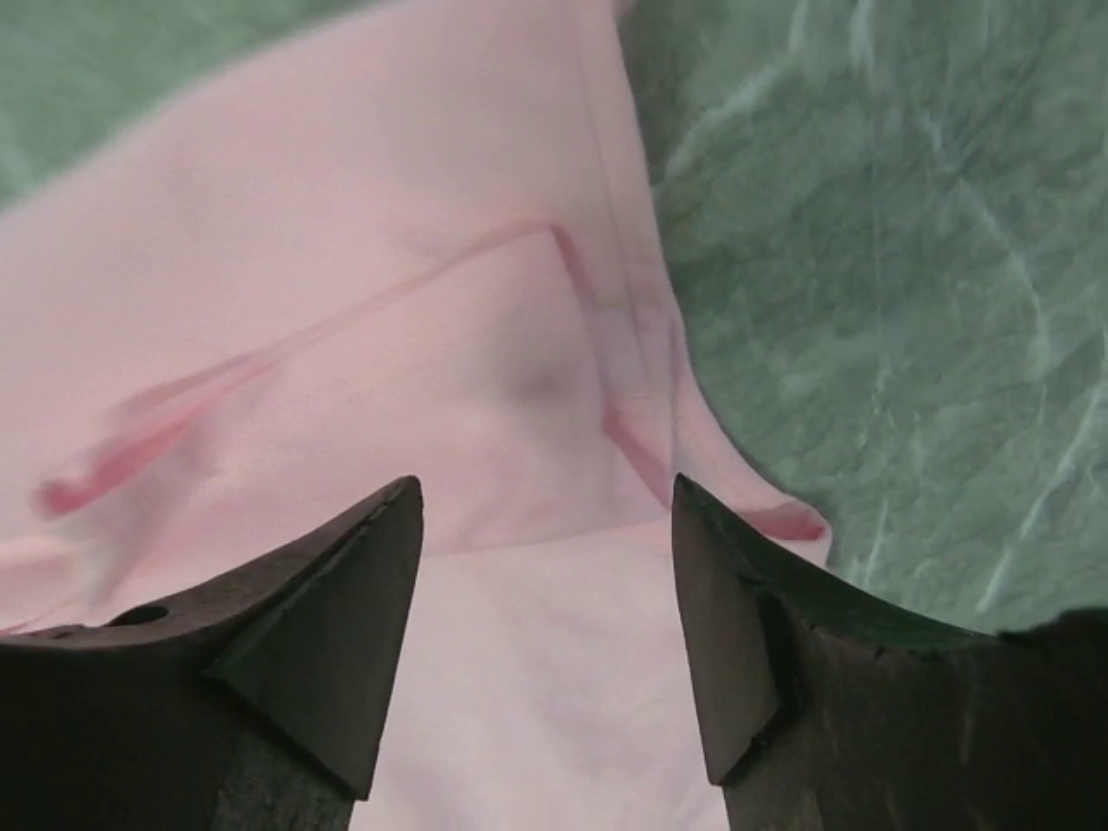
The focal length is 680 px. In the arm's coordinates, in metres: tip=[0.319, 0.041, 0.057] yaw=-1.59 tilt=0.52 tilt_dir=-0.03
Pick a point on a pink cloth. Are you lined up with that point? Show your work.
Pink cloth: pixel (367, 264)
Where the gripper would land: (549, 414)
Error right in the picture ≈ -0.048 m
Error up in the picture ≈ 0.043 m
Picture right, in the arm's axes = (cos(yaw), sin(yaw)) = (cos(-1.59), sin(-1.59)) = (-0.019, -1.000)
Picture up, in the arm's axes = (-sin(yaw), cos(yaw)) = (1.000, -0.019)
Move = error right × picture right + error up × picture up = -0.048 × (-0.019, -1.000) + 0.043 × (1.000, -0.019) = (0.044, 0.047) m
Target = tip + move = (0.319, 0.041) + (0.044, 0.047) = (0.363, 0.088) m
Length of the move = √(0.044² + 0.047²) = 0.064 m
Lined up (within 0.02 m)? 0.064 ≥ 0.02, so no
